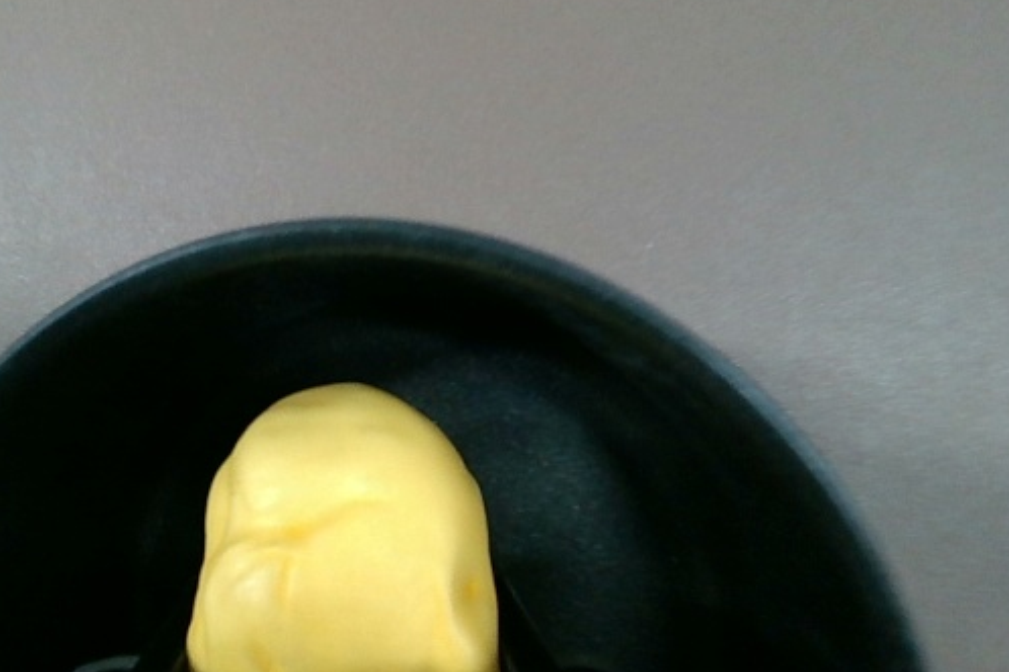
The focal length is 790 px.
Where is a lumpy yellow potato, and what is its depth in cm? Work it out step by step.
Pixel: (343, 634)
Opposite edges: (197, 598), (495, 598)
Span in pixels = 495 - 197 = 298 px
Real span ≈ 4.8 cm
Depth = focal length × real span / span in pixels = 790 × 4.8 / 298 = 12.7 cm
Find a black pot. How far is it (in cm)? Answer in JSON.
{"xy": [679, 553], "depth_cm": 17.6}
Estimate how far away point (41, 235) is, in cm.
22.0
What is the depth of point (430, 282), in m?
0.14
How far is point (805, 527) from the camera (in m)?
0.12
